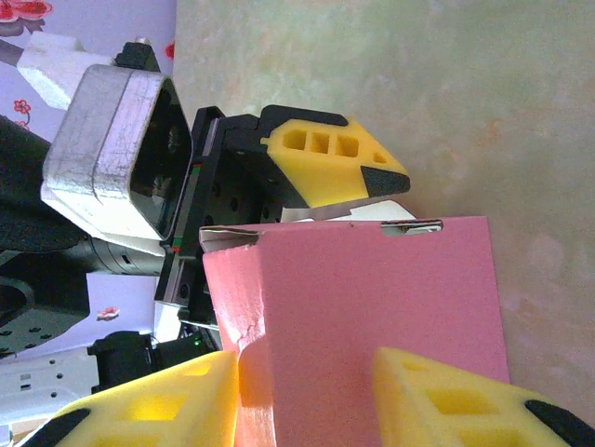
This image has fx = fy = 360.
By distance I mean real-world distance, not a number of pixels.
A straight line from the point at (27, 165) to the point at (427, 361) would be 0.166 m long.
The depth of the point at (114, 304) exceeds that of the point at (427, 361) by 0.688 m.
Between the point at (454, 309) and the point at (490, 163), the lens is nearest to the point at (454, 309).
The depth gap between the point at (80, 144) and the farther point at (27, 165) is 0.052 m.
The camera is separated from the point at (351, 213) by 0.229 m.
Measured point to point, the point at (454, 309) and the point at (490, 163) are 0.078 m apart.
